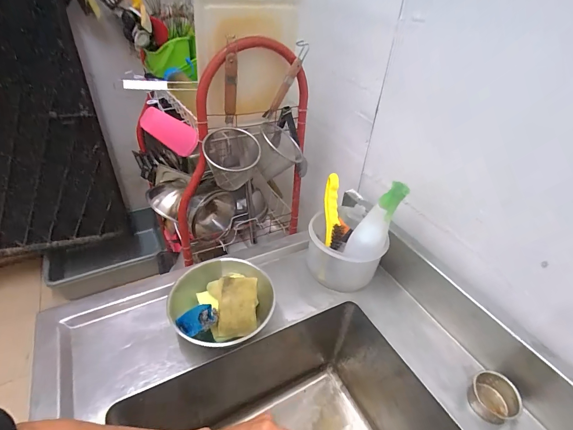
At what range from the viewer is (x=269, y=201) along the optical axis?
4.135 feet

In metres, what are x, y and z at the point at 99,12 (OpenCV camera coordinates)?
(-0.795, -0.860, 1.367)

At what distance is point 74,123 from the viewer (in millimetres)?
1322

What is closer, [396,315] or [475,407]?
[475,407]

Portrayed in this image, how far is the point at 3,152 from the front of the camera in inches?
53.49

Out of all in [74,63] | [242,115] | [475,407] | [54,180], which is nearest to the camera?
[475,407]

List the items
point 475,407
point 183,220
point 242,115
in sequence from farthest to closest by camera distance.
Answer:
point 183,220 → point 242,115 → point 475,407

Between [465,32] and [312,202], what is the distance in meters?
0.763

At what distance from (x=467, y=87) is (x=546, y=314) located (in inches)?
19.72

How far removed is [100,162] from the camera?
144.4 centimetres

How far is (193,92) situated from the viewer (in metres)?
0.933

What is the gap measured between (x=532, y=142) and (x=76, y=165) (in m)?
1.675

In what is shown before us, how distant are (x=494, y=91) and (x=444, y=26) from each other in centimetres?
21.3

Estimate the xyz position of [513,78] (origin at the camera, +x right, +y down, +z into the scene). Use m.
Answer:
(0.506, -0.305, 0.717)

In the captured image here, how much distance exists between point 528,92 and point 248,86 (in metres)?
0.647

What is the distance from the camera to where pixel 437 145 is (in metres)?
0.858

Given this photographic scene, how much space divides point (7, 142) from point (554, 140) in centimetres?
189.6

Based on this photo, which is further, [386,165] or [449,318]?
[386,165]

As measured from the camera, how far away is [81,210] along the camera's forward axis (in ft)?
5.184

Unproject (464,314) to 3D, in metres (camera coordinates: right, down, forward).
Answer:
(0.375, 0.210, 0.676)

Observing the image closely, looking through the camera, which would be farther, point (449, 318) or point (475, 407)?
point (449, 318)

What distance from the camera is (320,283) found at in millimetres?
759

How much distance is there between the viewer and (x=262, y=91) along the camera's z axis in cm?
83.6
